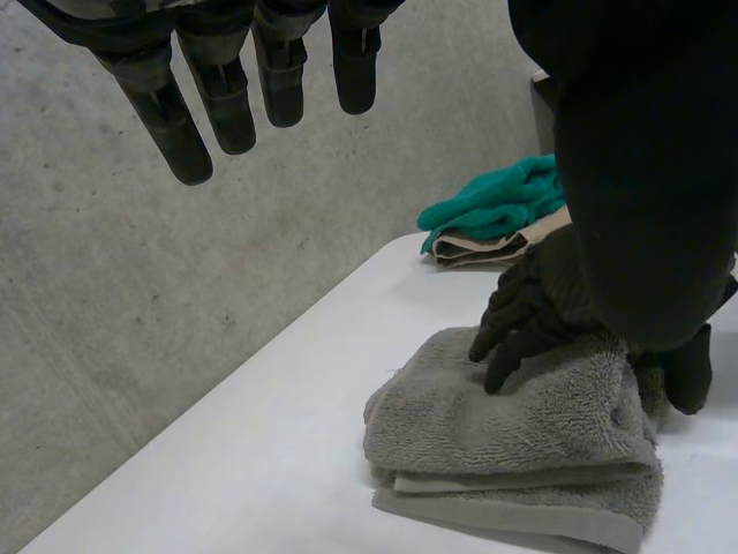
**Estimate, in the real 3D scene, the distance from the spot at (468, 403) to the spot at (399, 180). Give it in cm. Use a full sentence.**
The real-world distance between the spot at (468, 403) and the spot at (399, 180) is approximately 80.2 cm.

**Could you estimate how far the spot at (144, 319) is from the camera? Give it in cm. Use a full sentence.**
The distance between the lens and the spot at (144, 319) is 64.4 cm.

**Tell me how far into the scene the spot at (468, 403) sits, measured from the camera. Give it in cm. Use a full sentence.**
By my estimate, the spot at (468, 403) is 33.1 cm from the camera.

